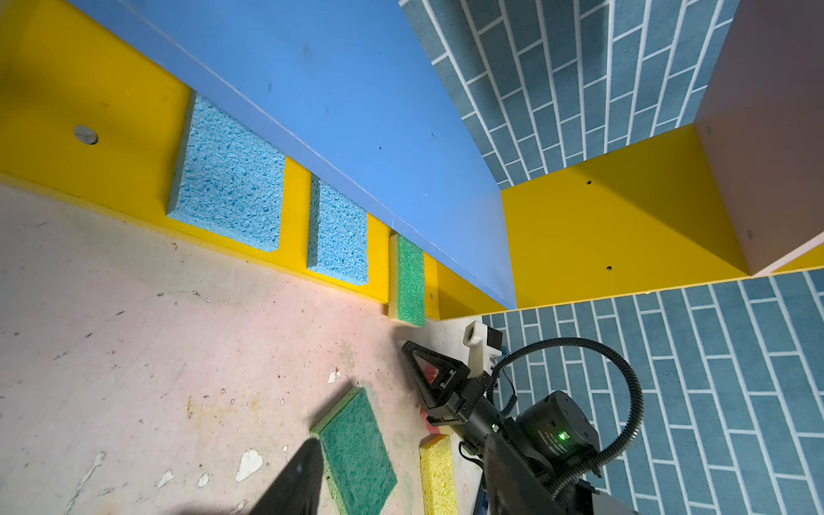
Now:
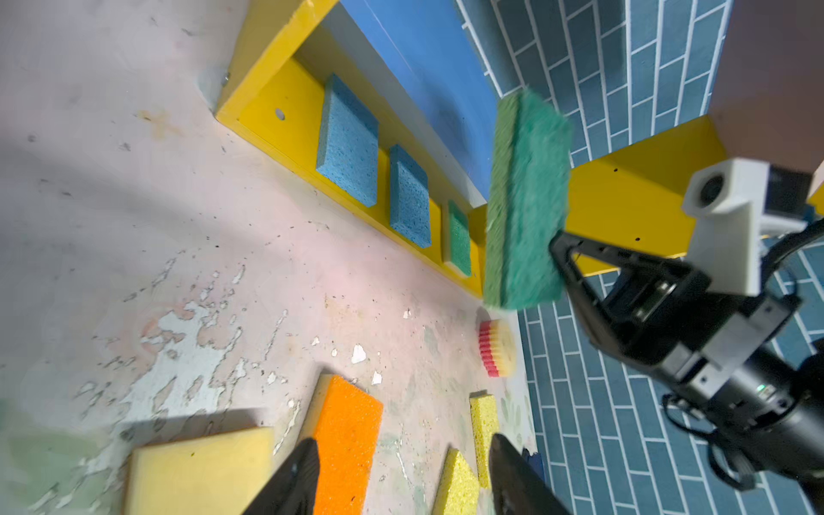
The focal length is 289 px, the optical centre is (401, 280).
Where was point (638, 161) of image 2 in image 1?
[613, 174]
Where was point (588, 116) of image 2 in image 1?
[562, 110]
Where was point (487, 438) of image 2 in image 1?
[437, 492]
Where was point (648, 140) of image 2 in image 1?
[624, 150]
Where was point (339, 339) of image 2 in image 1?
[213, 457]
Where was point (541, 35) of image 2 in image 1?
[509, 12]
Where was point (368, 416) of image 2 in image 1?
out of view
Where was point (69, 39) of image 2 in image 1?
out of view
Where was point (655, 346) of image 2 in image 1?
moved
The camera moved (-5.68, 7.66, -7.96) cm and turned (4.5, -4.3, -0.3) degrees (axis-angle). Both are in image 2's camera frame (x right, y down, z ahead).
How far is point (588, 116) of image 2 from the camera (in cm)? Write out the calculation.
Same point in image 1: (562, 110)
Lens distortion: small, but non-square pixels can throw off triangulation
Depth by eye ≈ 62.9 cm
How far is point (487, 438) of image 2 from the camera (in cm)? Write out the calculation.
Same point in image 1: (437, 492)
Lens distortion: small, but non-square pixels can throw off triangulation
Depth by eye ≈ 46.4 cm
